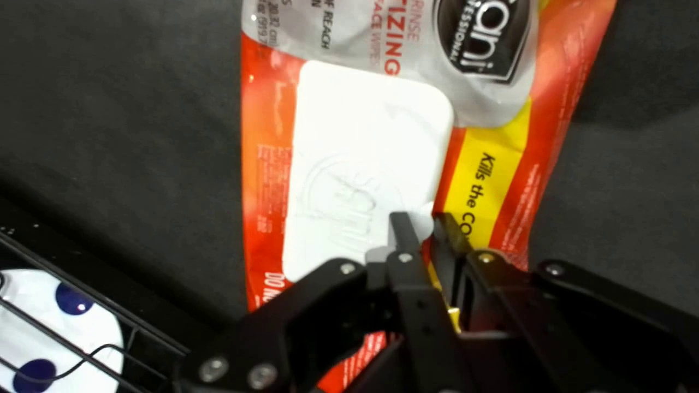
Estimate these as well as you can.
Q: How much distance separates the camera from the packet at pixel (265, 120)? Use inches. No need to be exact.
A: 7
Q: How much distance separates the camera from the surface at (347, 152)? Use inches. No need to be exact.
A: 7
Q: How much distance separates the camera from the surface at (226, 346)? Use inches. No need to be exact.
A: 3
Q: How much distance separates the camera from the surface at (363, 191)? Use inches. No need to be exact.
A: 7
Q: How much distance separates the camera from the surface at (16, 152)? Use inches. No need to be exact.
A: 11
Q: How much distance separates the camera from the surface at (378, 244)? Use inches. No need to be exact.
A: 7
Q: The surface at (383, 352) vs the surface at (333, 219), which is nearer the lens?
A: surface at (383, 352)
